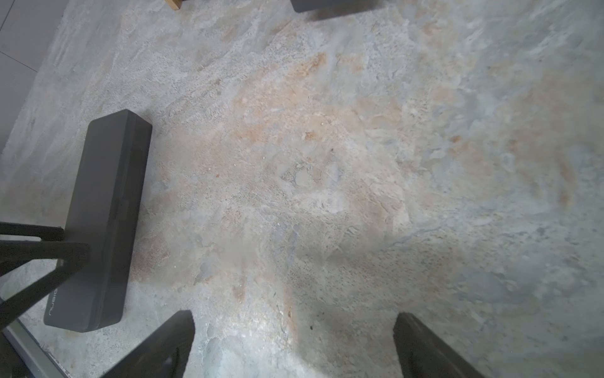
Question: What's the grasp width for the black case at (85, 306) in inches?
Answer: 2.8 in.

Question: Guess how far the black case at (85, 306) is from the lens. [inches]
Answer: 7.2 in.

